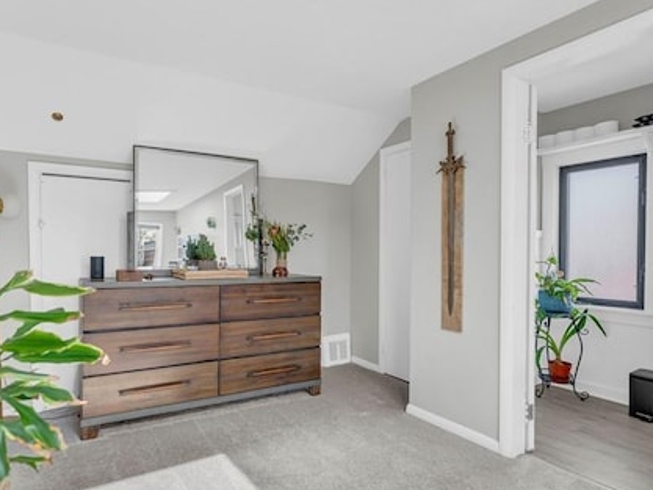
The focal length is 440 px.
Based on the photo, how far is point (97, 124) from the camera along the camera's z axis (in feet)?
10.3

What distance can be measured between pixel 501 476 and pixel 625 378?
1914mm

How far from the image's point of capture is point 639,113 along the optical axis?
143 inches

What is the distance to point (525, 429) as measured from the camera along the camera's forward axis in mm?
2792

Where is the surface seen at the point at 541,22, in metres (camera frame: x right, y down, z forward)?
(1.15, -1.21, 2.56)

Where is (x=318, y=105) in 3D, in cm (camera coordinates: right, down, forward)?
(-9, -119, 378)

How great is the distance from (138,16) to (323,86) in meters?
1.49

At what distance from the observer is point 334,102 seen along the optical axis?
3.77m

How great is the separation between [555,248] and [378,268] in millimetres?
1597

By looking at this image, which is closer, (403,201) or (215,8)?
(215,8)

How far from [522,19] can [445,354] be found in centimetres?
207

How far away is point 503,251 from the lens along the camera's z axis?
2758 mm

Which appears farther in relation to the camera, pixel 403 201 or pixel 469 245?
pixel 403 201

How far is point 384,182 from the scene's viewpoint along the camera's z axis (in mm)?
4467

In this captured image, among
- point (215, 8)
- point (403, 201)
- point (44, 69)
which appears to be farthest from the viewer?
point (403, 201)

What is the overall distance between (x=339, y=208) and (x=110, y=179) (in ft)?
7.77

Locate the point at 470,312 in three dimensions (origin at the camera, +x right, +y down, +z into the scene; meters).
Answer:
(0.91, 0.44, 2.95)

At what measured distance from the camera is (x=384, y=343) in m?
4.44

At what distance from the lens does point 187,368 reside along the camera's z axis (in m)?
3.07

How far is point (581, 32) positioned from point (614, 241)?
2.12m

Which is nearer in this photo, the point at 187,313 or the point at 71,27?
the point at 71,27

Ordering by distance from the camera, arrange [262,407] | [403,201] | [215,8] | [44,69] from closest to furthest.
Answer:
[215,8], [44,69], [262,407], [403,201]

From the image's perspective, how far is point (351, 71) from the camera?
310 centimetres
